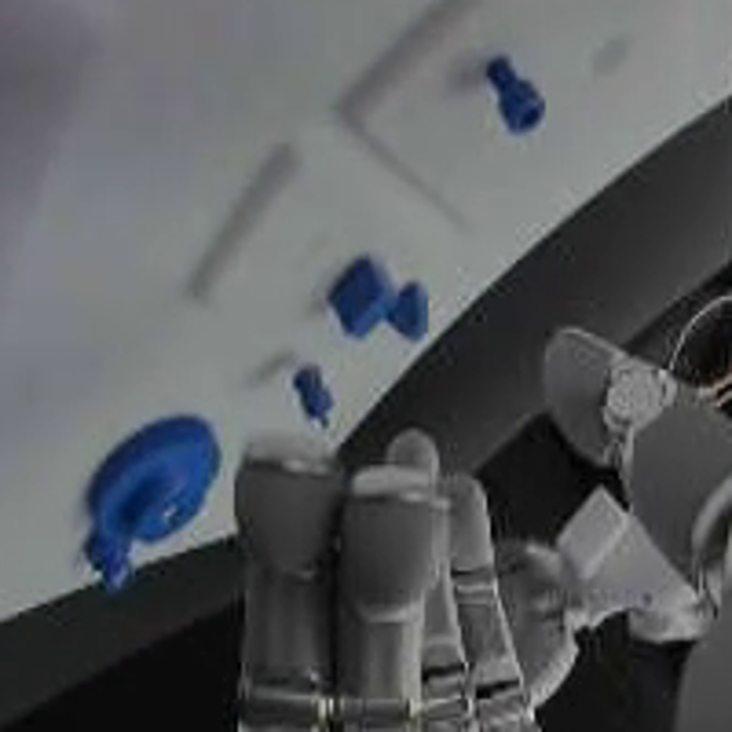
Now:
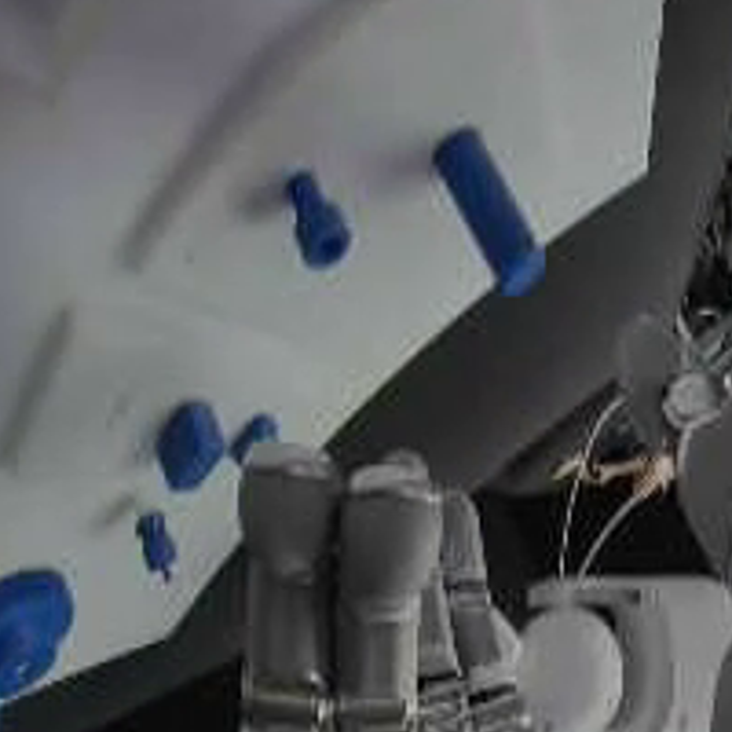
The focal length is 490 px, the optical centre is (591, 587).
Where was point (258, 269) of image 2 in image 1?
[456, 134]
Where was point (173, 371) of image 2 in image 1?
[359, 226]
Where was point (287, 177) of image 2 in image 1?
[489, 60]
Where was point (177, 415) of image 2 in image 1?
[353, 269]
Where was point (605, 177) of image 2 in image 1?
[709, 95]
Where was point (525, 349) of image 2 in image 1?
[618, 256]
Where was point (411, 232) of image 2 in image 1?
[562, 126]
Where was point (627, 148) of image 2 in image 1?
[730, 70]
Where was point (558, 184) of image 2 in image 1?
[673, 98]
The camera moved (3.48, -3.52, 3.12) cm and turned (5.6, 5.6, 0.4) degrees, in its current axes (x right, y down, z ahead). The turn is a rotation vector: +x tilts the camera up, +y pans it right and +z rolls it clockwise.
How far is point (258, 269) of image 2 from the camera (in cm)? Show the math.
In image 1: (456, 134)
Lens distortion: too large to triangulate
Estimated depth ≈ 11.5 cm
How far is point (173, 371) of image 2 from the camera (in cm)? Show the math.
In image 1: (359, 226)
Lens distortion: too large to triangulate
Estimated depth ≈ 11.8 cm
